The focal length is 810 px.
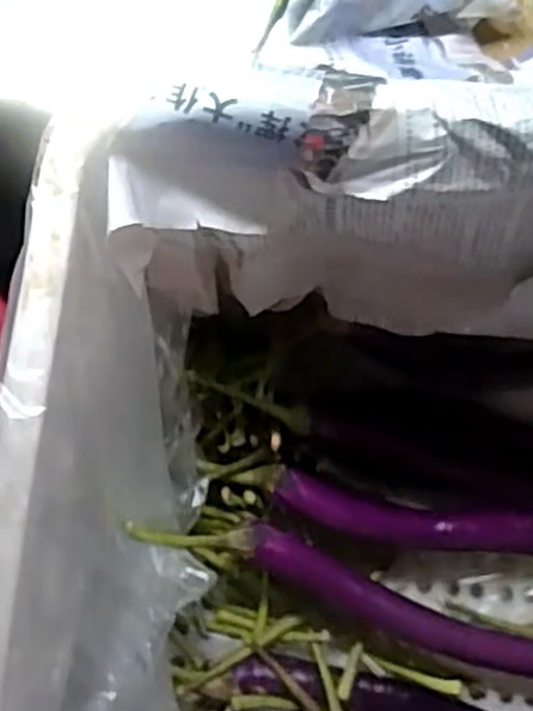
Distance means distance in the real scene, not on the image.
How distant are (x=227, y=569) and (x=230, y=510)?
0.04 metres

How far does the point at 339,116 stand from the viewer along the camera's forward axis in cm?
35.7

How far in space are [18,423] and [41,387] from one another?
17mm

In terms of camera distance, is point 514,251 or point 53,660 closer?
point 53,660

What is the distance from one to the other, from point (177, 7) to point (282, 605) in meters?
0.42

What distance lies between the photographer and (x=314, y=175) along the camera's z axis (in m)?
0.39

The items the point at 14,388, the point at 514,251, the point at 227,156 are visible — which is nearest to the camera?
the point at 14,388

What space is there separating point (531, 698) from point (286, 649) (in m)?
0.18

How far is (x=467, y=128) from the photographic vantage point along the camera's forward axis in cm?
36.0

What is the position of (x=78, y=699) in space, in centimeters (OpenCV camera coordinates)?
(-9.1, 16.2, 41.6)

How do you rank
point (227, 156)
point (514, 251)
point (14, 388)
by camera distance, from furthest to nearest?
point (514, 251), point (227, 156), point (14, 388)

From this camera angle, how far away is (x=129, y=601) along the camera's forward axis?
0.48 metres

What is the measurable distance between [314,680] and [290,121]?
41.8 centimetres

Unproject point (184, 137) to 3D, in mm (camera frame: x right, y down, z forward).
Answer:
(-38, -102, 366)

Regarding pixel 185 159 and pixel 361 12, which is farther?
pixel 361 12

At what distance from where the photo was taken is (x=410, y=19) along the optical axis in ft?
1.50

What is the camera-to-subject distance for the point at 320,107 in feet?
1.17

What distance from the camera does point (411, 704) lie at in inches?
23.92

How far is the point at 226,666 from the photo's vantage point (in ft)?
1.97

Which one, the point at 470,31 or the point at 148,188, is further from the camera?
the point at 470,31

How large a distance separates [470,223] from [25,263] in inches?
8.74

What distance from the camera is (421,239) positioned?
1.443ft

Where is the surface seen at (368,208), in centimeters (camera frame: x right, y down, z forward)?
(5.4, -7.9, 42.5)
